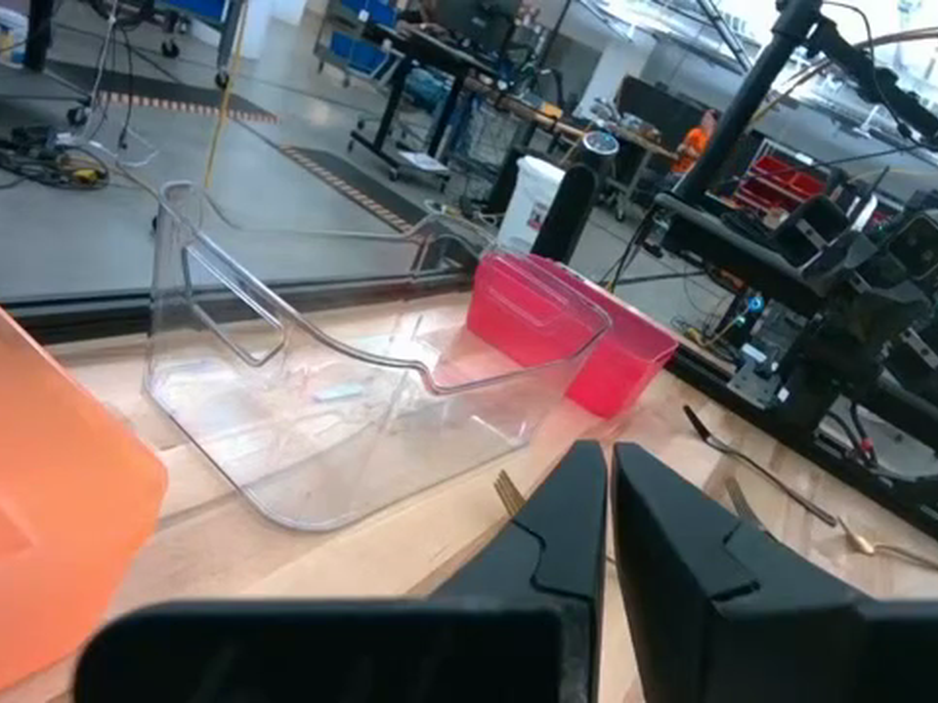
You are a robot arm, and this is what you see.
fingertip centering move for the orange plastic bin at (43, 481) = 196 millimeters to the left and 66 millimeters down
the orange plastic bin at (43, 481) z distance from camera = 229 millimeters
